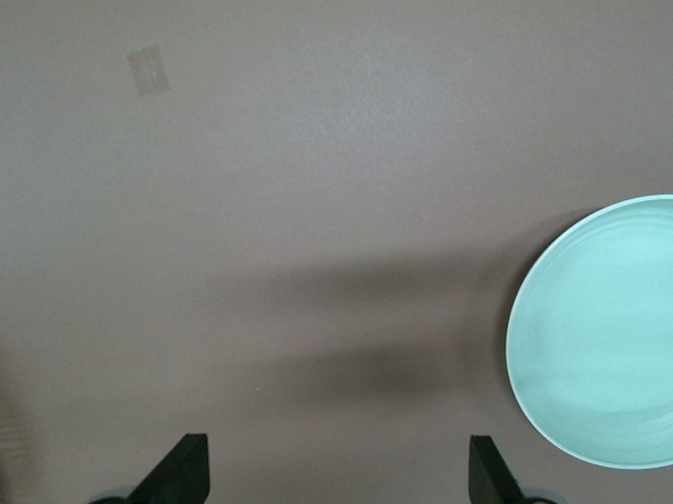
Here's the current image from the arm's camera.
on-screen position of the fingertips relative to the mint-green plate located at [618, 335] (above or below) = below
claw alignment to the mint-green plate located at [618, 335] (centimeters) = 19.4 right and 0.6 up
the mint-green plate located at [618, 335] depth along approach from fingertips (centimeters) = 15.9
